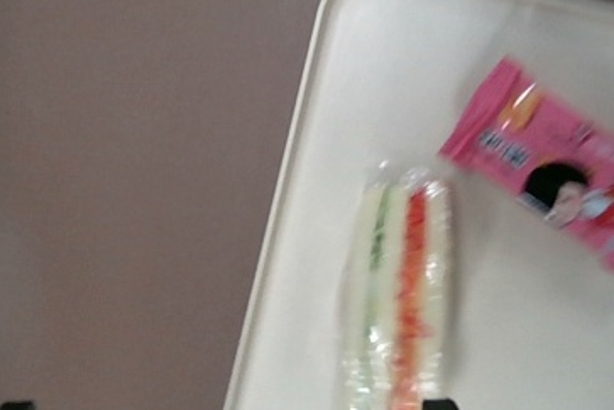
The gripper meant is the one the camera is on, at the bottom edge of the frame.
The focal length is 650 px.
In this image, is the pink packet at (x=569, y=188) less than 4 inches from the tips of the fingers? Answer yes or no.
no
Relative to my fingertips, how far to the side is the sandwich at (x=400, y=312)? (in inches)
2.7 inches right or so.
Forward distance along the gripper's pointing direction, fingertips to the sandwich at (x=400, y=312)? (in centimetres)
Approximately 16.4 centimetres.
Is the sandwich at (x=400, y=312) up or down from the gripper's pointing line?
You'd move down.
